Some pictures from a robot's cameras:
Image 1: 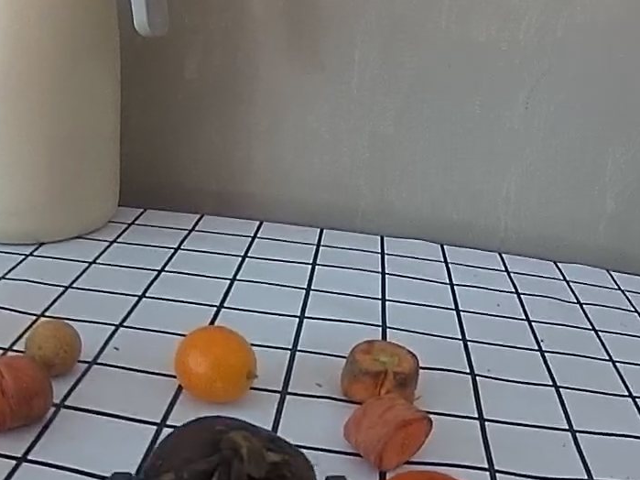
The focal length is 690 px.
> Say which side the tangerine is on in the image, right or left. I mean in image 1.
left
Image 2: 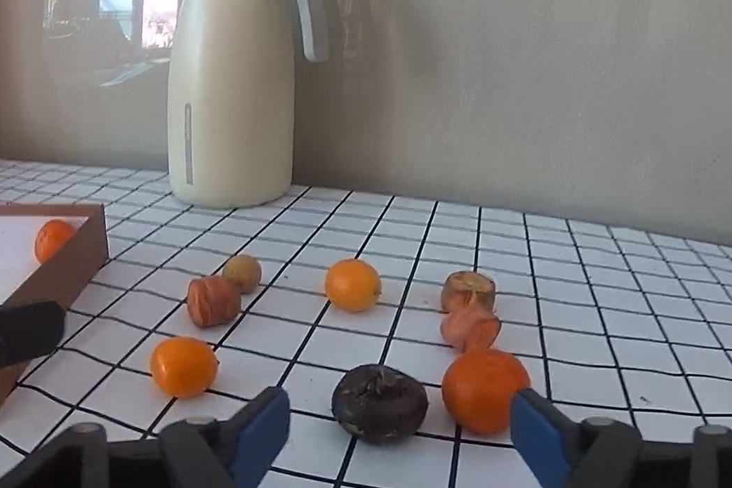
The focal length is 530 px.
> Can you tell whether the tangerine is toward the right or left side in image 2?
right
